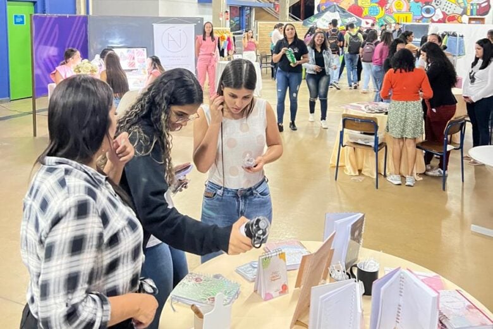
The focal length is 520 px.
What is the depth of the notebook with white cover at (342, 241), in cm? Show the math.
Endpoints: (345, 212), (345, 268)
True span: about 21.7 cm
Span in pixels = 268 - 212 = 56 px
Depth = focal length * true span / span in pixels = 520 * 21.7 / 56 = 201.5 cm
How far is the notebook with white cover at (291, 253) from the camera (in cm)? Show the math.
Endpoints: (267, 243), (297, 268)
True span: about 17.4 cm
Span in pixels = sqrt((297 - 267)^2 + (268 - 243)^2) = 39 px
Depth = focal length * true span / span in pixels = 520 * 17.4 / 39 = 232.0 cm
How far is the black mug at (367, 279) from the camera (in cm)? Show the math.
Endpoints: (367, 259), (367, 295)
True span: about 13.4 cm
Span in pixels = 295 - 259 = 36 px
Depth = focal length * true span / span in pixels = 520 * 13.4 / 36 = 193.6 cm
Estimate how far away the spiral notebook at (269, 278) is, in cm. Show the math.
Endpoints: (270, 251), (270, 299)
True span: about 17.7 cm
Span in pixels = 299 - 251 = 48 px
Depth = focal length * true span / span in pixels = 520 * 17.7 / 48 = 191.8 cm
